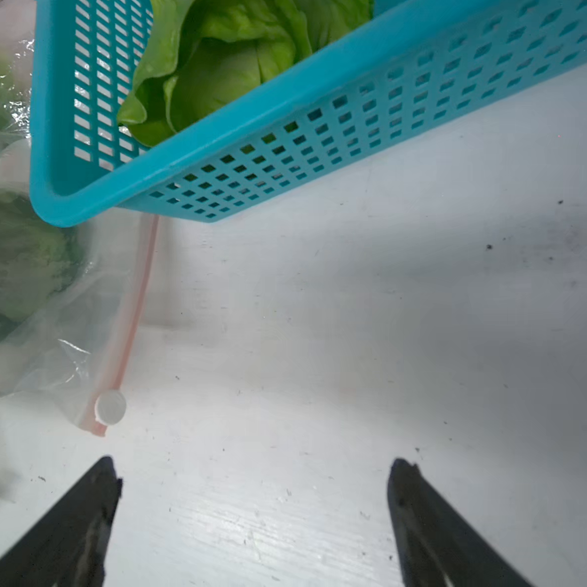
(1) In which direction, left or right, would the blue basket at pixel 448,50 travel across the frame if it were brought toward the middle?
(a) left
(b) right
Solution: a
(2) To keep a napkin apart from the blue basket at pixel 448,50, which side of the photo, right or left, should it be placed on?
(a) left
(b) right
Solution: a
